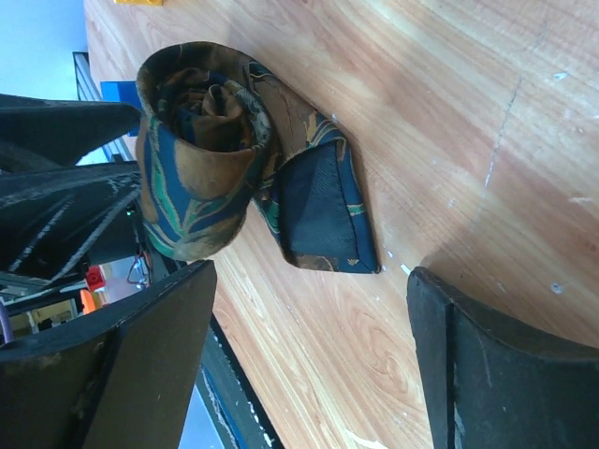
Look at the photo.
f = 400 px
Q1. Relative to where the blue block near (x=118, y=91) is, is the fabric near (x=240, y=153) closer to the lens or farther from it?
A1. Closer.

Q2. To place the fabric near (x=240, y=153) at the blue block near (x=118, y=91), which direction across the image would it travel, left or right?
A2. Left.

